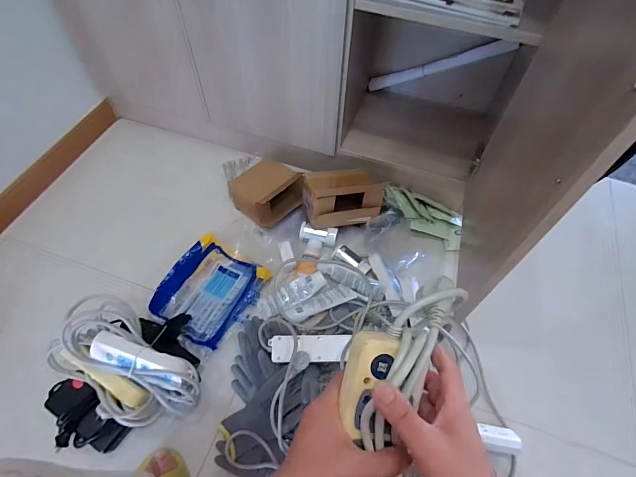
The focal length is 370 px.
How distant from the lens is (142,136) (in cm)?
117.7

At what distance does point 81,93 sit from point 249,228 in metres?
0.704

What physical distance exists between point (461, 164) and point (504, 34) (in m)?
0.561

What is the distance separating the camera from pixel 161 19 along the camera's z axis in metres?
0.879

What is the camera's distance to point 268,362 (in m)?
0.783

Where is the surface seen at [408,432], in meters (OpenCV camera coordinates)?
(0.066, 0.140, 0.266)

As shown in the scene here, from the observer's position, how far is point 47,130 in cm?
108.4

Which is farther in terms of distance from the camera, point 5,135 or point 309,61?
point 5,135

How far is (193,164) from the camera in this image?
3.916 ft

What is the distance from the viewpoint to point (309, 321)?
34.10 inches

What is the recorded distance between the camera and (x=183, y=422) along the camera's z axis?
0.756 m

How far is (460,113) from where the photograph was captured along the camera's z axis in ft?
3.717

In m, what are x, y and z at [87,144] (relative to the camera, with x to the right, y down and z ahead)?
(-0.735, -0.299, 1.175)

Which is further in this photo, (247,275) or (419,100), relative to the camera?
(419,100)

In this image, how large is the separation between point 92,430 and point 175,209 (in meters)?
0.670

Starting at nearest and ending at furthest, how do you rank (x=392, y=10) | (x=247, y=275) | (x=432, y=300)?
(x=432, y=300) → (x=392, y=10) → (x=247, y=275)

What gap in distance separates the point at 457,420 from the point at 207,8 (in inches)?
35.69

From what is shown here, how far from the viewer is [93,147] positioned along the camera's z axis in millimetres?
1158

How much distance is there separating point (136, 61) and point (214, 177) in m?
0.377

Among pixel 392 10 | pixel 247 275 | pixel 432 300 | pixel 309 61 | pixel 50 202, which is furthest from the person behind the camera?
pixel 50 202

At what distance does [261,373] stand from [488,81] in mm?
973

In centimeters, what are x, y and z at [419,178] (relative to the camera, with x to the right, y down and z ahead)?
(28.3, -16.9, 103.1)

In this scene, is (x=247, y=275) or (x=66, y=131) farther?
(x=66, y=131)
